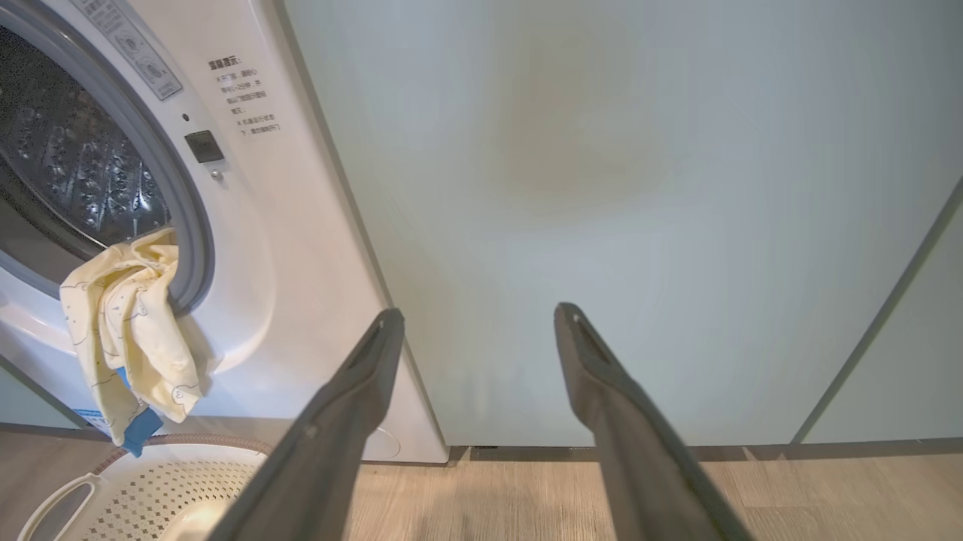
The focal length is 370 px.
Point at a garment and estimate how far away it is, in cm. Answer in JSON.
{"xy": [125, 333], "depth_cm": 37.6}
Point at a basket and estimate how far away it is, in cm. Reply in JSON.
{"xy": [185, 476], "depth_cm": 50.2}
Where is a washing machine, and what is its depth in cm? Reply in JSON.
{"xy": [162, 128], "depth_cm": 26.7}
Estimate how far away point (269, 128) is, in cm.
23.9
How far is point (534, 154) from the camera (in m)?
0.238
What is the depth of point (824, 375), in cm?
34.7
